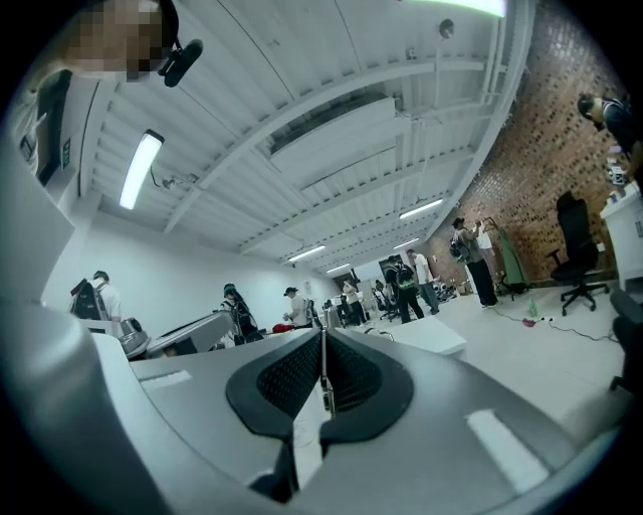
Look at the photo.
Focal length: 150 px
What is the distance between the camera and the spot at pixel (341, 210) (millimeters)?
The camera sees the spot at pixel (341, 210) at a depth of 3480 millimeters.

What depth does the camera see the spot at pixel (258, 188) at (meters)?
From the viewpoint of this photo, the spot at pixel (258, 188) is 2.197 meters away.

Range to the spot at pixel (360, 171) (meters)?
Looking through the camera, the spot at pixel (360, 171) is about 2.376 meters away.

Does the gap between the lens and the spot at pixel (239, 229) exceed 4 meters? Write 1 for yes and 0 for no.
0

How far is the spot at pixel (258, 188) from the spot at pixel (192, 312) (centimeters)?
The real-world distance between the spot at pixel (258, 188) and the spot at pixel (192, 312) is approximately 255.7 centimeters.

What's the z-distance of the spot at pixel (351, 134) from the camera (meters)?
Looking through the camera, the spot at pixel (351, 134) is about 1.364 meters away.

